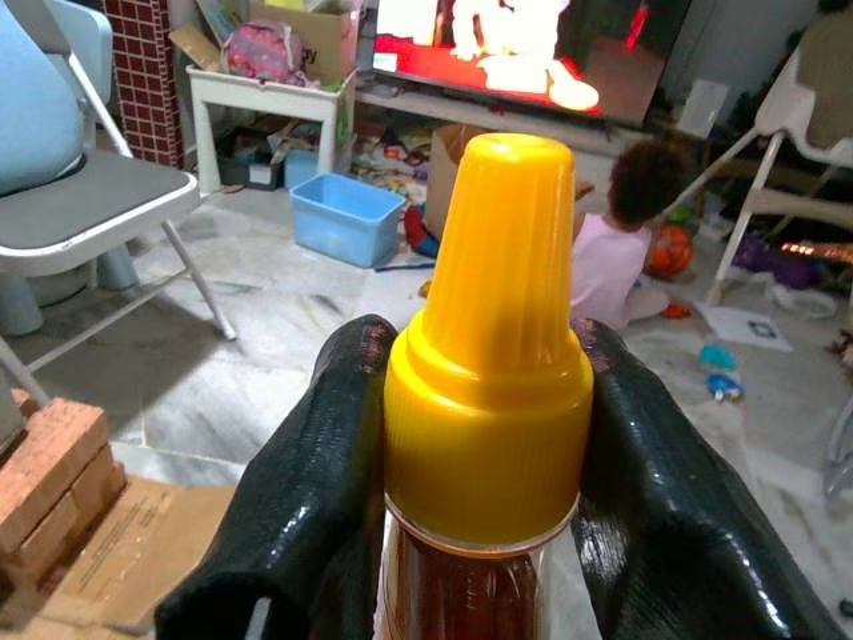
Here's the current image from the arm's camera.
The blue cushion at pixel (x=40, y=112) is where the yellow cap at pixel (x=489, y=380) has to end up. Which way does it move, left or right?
left
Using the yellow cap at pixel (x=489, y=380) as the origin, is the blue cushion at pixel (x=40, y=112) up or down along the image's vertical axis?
up
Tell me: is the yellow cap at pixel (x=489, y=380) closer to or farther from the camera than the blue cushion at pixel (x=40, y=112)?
closer
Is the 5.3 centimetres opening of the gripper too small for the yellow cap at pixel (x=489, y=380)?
no
